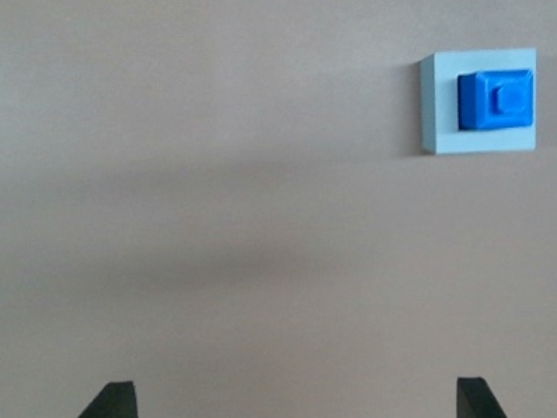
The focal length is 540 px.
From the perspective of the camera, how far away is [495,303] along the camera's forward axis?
575mm

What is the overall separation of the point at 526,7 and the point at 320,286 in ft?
1.188

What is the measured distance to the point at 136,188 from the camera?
592 millimetres

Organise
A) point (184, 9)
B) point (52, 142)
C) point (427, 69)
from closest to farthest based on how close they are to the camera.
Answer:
point (427, 69) → point (184, 9) → point (52, 142)

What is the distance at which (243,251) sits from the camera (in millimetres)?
593

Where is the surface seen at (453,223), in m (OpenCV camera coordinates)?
(0.188, 0.016, 0.565)

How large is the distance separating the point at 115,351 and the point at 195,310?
10.3 centimetres

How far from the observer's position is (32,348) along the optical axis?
25.05 inches

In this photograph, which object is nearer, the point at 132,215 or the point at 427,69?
the point at 427,69

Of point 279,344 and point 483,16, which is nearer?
point 483,16

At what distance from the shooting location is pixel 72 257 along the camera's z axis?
613 millimetres

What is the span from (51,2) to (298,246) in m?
0.356

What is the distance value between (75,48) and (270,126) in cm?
21.5

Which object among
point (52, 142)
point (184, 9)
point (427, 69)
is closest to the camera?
point (427, 69)

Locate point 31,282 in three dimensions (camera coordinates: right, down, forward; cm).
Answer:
(-26.8, 8.0, 62.2)

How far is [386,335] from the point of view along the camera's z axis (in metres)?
0.594

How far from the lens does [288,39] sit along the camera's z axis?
54.8cm

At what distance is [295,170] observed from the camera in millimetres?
571

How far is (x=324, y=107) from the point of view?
55.6 centimetres

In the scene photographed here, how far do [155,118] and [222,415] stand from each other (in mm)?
340

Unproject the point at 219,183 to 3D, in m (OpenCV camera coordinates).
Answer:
(-0.061, -0.028, 0.582)

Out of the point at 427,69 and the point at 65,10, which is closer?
the point at 427,69

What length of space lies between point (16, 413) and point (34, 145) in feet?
1.009
